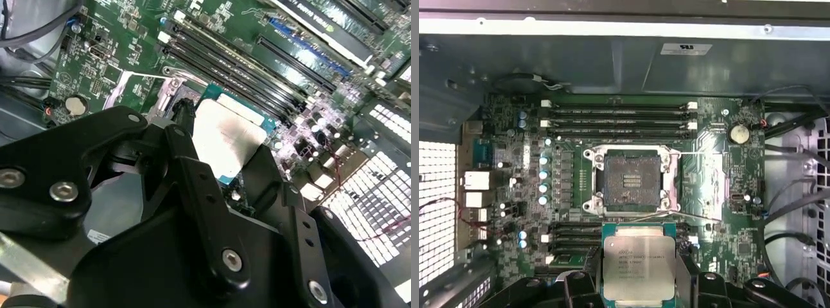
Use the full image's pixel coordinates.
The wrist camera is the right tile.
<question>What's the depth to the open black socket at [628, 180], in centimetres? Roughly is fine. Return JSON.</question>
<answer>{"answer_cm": 27}</answer>
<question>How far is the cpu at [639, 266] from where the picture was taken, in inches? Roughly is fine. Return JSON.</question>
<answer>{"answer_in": 6}</answer>
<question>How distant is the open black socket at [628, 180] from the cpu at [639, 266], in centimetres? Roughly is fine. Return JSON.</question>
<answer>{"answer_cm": 12}</answer>
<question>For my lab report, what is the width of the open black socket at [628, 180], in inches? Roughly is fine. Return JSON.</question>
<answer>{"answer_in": 3}</answer>
